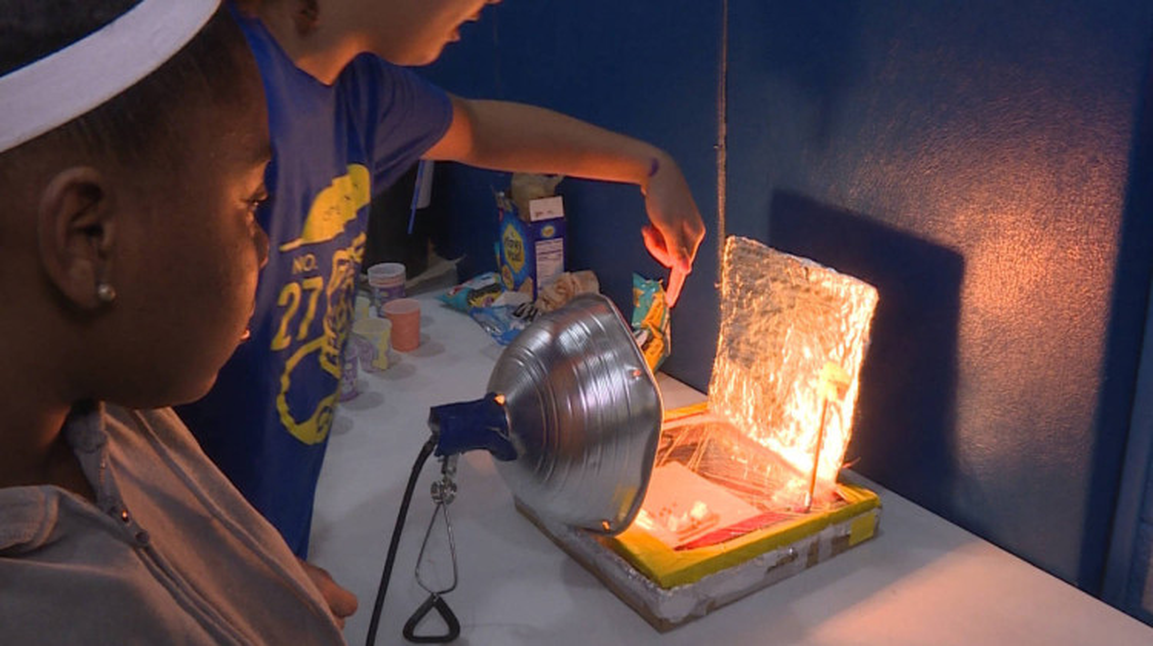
real length of the aluminum foil lining - 0.3 m
closer one (the silver heat lamp near x=568, y=417, the aluminum foil lining) - The silver heat lamp
more distant: the snack bag near x=651, y=320 or the blue t-shirt near x=308, y=271 - The snack bag
